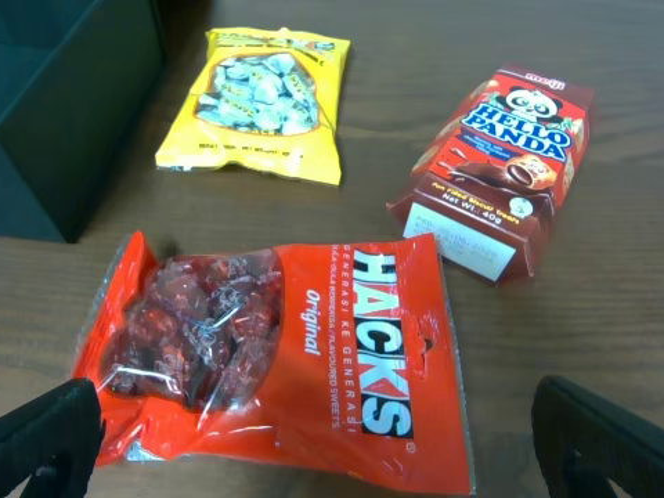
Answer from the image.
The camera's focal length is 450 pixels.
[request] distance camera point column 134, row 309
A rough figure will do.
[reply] ~0.19 m.
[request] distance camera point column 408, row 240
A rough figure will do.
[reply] ~0.23 m.
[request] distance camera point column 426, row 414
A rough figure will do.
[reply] ~0.18 m.
